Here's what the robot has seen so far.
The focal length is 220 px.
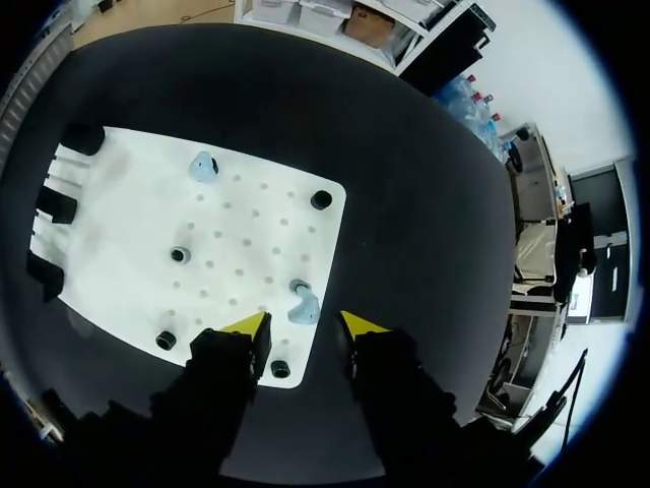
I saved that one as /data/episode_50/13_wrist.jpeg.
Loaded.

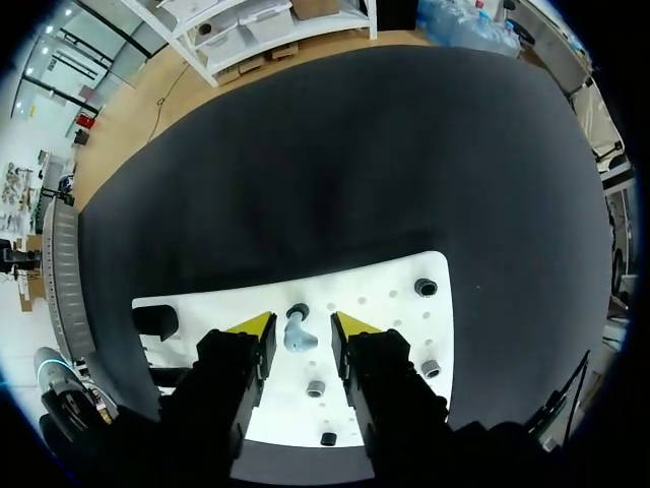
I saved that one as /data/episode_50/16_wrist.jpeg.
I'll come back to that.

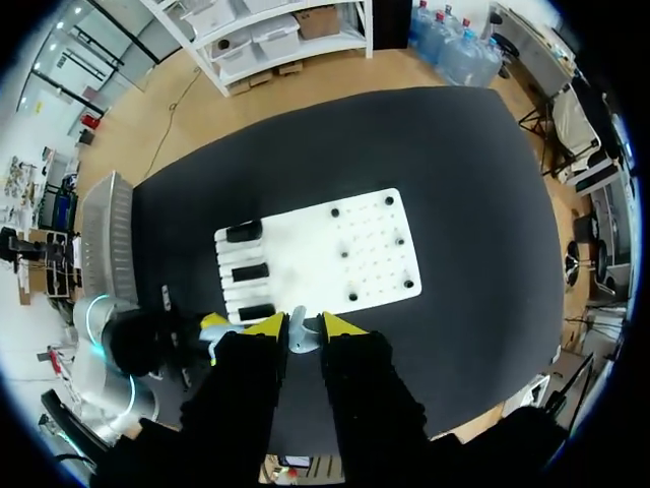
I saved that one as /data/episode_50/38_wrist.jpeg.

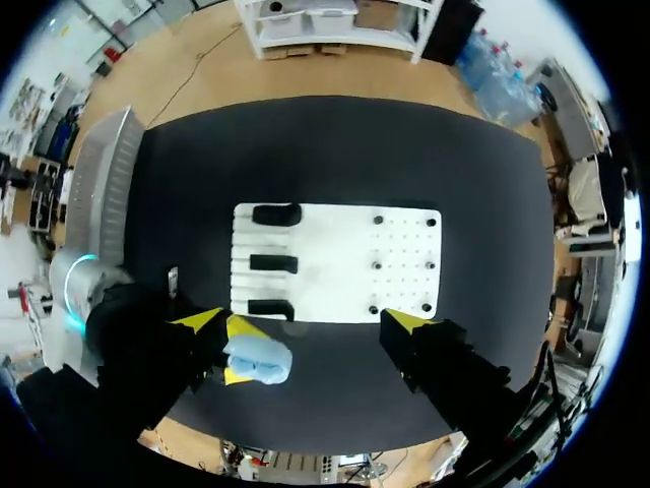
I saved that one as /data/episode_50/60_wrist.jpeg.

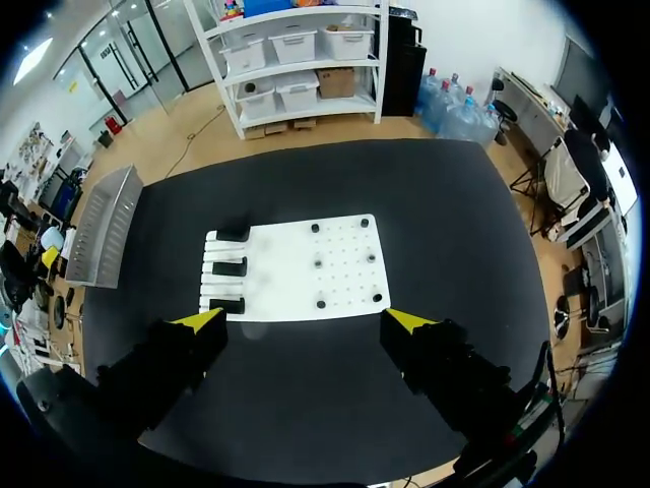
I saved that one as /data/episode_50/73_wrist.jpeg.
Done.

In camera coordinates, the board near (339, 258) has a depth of 32.1 cm.
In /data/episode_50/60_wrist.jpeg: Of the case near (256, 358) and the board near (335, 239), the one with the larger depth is the board.
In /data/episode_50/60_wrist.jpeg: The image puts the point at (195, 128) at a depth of 31.9 cm.
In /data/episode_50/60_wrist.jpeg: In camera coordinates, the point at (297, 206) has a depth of 25.5 cm.
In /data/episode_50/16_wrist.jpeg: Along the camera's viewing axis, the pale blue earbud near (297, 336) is 9.6 cm out.
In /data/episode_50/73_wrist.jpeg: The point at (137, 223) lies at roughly 41.0 cm from the camera.
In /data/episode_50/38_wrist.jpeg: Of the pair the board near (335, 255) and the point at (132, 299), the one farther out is the point at (132, 299).
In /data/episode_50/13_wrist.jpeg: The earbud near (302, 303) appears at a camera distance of 11.0 cm.
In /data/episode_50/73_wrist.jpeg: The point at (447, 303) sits 27.6 cm from the camera.
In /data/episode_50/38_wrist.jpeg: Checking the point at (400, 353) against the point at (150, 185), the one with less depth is the point at (400, 353).
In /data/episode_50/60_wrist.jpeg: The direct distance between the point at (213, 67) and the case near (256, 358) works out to 195.3 cm.
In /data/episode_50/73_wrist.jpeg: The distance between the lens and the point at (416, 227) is 33.5 cm.
